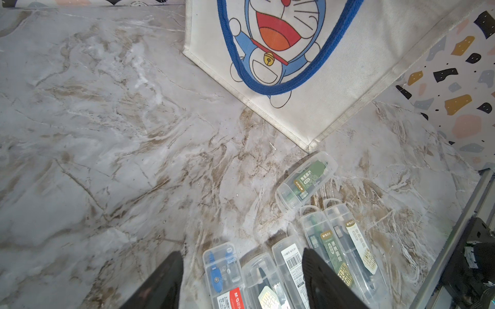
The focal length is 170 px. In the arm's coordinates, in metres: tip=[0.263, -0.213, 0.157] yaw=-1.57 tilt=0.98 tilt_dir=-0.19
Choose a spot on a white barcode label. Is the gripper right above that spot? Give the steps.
White barcode label: at (291, 254)
Where the gripper would land: (215, 259)
Error right in the image ≈ 0.099 m
Error up in the image ≈ 0.005 m
Image right, in the arm's axes = (cos(yaw), sin(yaw)) = (cos(-1.57), sin(-1.57)) = (0.001, -1.000)
Image up, in the arm's axes = (-sin(yaw), cos(yaw)) = (1.000, 0.001)
Move = error right × image right + error up × image up = 0.099 × (0.001, -1.000) + 0.005 × (1.000, 0.001) = (0.005, -0.099) m
New position = tip + move = (0.263, -0.213) + (0.005, -0.099) = (0.268, -0.312) m
Distance to move = √(0.005² + (-0.099)²) = 0.099 m
Lined up (within 0.02 m)? 0.099 ≥ 0.02, so no
